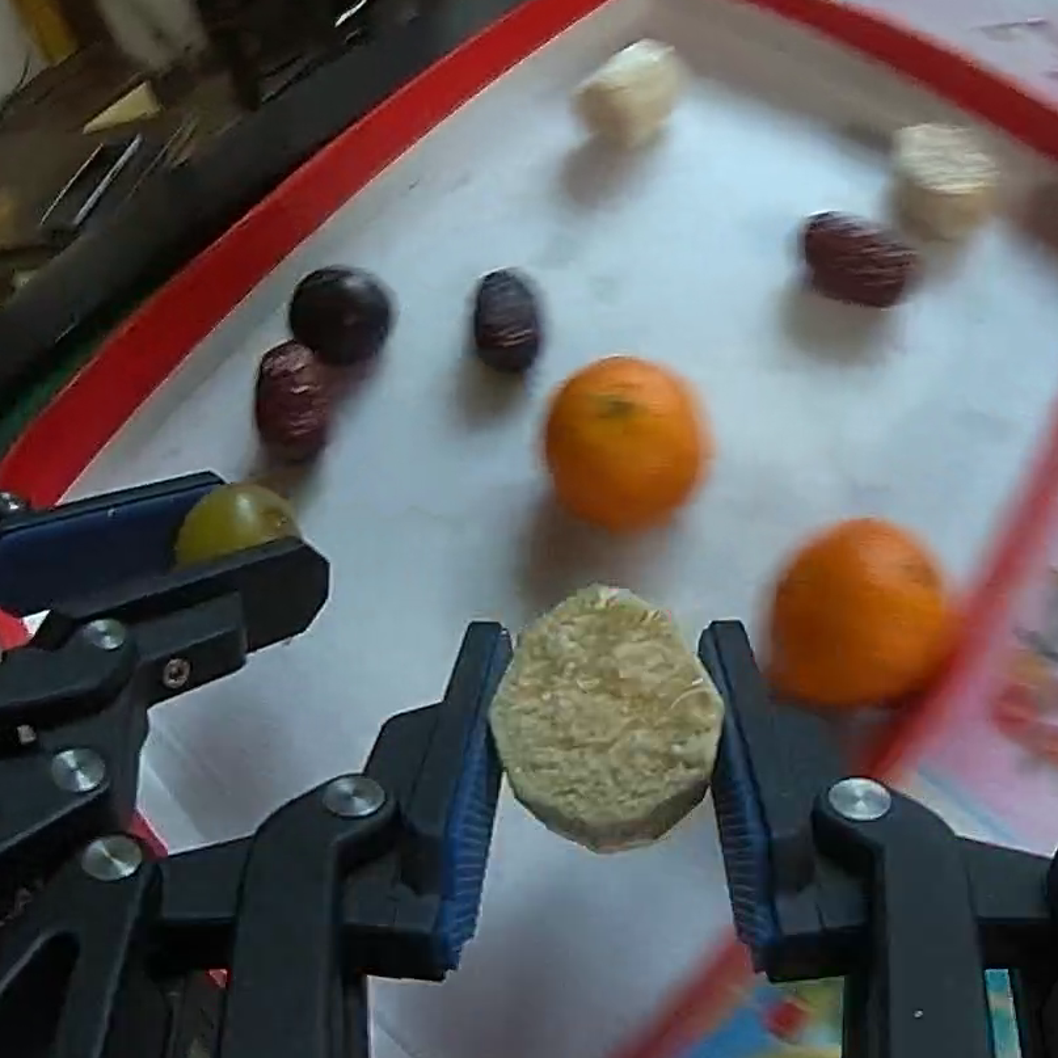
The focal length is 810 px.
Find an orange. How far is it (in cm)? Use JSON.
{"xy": [626, 449], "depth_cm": 15.4}
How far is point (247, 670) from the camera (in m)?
0.167
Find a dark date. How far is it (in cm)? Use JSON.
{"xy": [852, 258], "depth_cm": 18.8}
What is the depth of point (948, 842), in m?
0.069
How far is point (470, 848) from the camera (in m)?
0.077
